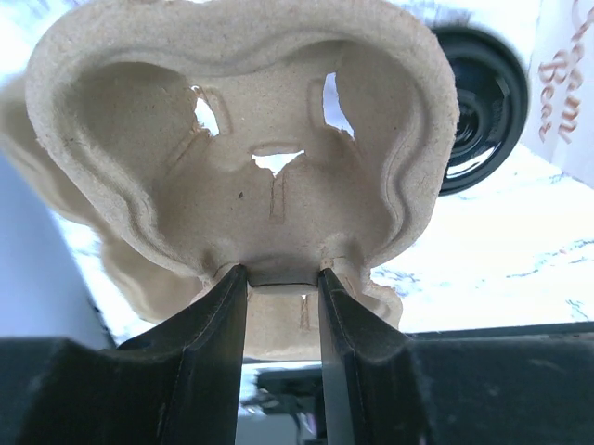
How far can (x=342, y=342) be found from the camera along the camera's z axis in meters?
0.073

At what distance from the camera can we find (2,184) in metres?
0.313

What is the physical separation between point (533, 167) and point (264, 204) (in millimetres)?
256

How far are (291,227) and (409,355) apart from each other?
0.119 m

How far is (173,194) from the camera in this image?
5.74 inches

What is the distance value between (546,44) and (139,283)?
13.98 inches

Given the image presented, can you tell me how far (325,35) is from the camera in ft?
0.263

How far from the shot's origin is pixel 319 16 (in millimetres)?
74

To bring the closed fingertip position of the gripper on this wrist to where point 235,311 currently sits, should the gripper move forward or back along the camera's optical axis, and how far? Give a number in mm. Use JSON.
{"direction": "back", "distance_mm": 39}

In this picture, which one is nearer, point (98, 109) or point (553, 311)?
point (98, 109)

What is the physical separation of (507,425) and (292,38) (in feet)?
0.261

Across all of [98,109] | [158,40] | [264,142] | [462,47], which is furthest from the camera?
[462,47]

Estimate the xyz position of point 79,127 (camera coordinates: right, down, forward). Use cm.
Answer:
(-6.0, -2.7, 9.8)

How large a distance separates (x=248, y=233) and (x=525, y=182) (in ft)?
0.865

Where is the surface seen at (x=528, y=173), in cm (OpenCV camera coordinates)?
(19.2, -4.5, 30.2)

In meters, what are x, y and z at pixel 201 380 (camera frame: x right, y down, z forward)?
(-0.020, 0.032, 0.075)

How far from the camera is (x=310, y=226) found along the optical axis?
153 millimetres

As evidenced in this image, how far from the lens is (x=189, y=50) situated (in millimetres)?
80

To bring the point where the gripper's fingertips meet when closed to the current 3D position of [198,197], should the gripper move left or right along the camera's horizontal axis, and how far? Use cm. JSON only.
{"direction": "left", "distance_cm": 3.7}

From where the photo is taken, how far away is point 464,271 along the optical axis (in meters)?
0.351

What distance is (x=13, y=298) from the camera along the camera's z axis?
0.329 metres

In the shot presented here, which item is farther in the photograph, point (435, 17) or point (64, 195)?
point (64, 195)

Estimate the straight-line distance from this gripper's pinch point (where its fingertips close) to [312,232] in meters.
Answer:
0.021

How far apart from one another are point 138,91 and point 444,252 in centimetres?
30.3

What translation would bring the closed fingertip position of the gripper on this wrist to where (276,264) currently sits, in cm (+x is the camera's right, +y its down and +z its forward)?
(-0.4, -0.3, 0.7)

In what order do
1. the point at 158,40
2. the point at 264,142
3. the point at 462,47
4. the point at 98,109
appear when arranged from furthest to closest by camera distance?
the point at 462,47, the point at 264,142, the point at 98,109, the point at 158,40

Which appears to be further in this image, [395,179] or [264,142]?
[264,142]
